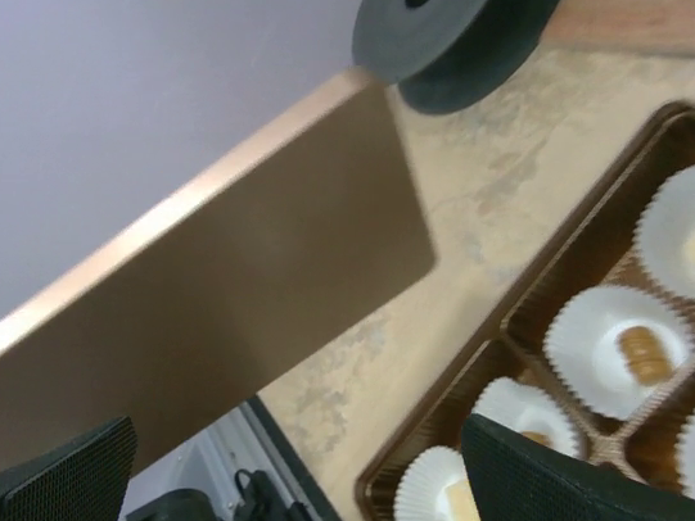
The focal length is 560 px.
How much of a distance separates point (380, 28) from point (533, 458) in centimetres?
50.6

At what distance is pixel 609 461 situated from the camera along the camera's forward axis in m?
0.279

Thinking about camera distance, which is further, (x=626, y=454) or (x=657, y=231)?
(x=657, y=231)

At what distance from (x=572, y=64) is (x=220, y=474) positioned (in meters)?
0.561

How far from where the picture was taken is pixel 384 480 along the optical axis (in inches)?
15.61

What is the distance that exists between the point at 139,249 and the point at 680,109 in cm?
28.2

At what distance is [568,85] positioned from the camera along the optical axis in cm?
43.3

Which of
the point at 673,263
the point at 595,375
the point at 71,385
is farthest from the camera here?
the point at 595,375

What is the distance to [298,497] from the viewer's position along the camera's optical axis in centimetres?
53.0

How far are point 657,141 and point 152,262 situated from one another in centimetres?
27.1

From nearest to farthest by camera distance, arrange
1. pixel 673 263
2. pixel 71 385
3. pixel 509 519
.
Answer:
pixel 509 519, pixel 71 385, pixel 673 263

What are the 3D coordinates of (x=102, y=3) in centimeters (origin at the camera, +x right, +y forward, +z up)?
(-24.2, 53.8, 25.3)

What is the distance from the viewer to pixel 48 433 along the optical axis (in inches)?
11.20

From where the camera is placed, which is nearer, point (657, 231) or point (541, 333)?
point (657, 231)

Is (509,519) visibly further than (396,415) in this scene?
No

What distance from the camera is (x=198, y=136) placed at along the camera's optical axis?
2.062 ft

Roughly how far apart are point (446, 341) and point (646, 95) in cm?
22.0

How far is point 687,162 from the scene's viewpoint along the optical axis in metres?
0.319

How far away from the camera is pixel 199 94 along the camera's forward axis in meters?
0.614

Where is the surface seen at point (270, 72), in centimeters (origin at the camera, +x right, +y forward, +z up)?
(-9.0, 64.5, 21.6)

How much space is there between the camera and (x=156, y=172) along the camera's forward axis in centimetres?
61.9

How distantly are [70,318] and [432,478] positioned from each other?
26.6 cm

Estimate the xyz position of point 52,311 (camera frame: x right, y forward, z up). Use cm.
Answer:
(-12.9, 23.2, -2.2)
